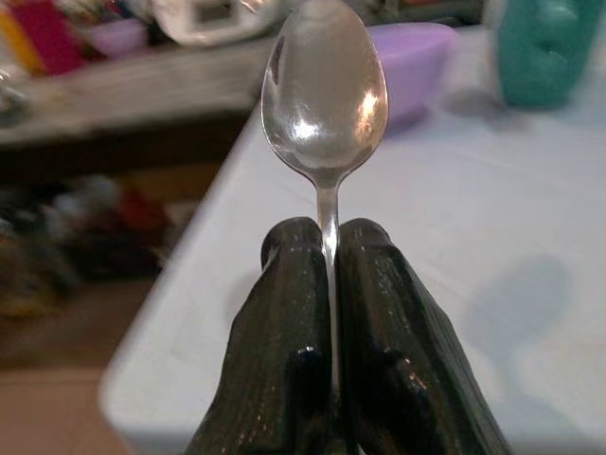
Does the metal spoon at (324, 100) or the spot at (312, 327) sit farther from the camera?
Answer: the metal spoon at (324, 100)
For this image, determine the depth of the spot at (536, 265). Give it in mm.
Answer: roughly 169 mm
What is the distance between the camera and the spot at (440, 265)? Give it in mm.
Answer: roughly 176 mm
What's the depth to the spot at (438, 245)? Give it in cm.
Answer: roughly 18.7 cm
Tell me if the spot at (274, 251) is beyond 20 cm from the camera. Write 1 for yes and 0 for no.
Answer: 0
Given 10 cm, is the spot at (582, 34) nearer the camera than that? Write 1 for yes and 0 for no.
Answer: 0
